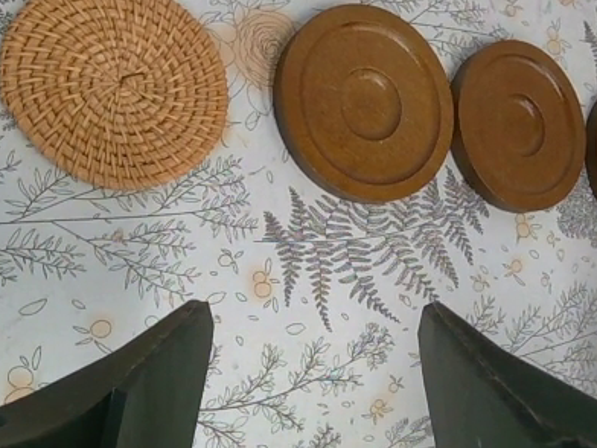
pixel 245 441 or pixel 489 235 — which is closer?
pixel 245 441

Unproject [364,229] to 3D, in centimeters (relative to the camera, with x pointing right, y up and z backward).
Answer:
(3.7, -0.3, -32.5)

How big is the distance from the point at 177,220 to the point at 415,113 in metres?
0.15

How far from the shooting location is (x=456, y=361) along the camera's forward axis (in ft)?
0.37

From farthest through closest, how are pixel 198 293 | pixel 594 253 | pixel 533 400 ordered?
pixel 594 253 > pixel 198 293 > pixel 533 400

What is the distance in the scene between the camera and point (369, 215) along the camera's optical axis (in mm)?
327

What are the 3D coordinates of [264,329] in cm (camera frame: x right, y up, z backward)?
(-1.7, -5.3, -29.6)

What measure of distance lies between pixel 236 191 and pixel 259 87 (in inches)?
2.20

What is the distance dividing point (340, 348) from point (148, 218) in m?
0.12

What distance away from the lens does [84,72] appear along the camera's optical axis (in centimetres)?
26.8

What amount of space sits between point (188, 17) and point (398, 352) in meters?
0.21

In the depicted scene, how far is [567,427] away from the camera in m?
0.07

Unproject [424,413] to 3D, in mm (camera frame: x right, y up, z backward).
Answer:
(71, -108, -330)

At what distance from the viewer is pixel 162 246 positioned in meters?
0.28

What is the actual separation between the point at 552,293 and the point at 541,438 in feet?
1.12

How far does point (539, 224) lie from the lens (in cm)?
38.0

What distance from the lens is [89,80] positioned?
26.8 cm

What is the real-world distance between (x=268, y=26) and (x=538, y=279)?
9.00 inches

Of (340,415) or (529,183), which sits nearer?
(340,415)

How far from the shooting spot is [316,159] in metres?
0.30

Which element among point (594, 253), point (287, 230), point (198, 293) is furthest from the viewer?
point (594, 253)

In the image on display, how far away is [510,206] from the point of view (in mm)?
358

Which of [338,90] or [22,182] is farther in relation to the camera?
[338,90]
